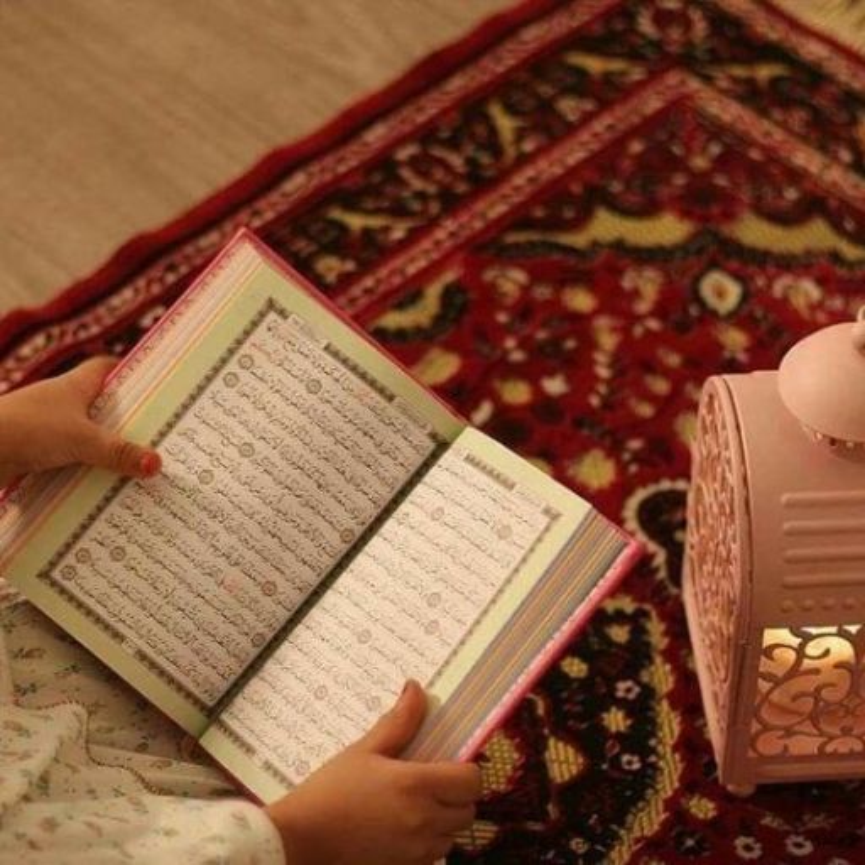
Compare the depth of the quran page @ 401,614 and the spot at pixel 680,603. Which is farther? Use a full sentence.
Between the quran page @ 401,614 and the spot at pixel 680,603, the object deeper in the scene is the spot at pixel 680,603.
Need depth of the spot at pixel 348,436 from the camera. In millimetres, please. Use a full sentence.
Along the camera's viewing axis, the spot at pixel 348,436 is 1067 mm out.
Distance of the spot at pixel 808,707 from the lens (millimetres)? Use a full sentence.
The estimated depth of the spot at pixel 808,707 from the camera is 1144 mm.
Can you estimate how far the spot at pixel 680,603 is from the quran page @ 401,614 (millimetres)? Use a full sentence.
The straight-line distance between the quran page @ 401,614 and the spot at pixel 680,603 is 296 mm.
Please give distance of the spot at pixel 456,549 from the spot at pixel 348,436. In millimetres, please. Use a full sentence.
Going straight from the spot at pixel 456,549 to the spot at pixel 348,436 covers 74 mm.
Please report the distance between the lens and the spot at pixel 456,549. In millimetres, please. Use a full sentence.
The z-distance from the camera to the spot at pixel 456,549 is 1052 mm.
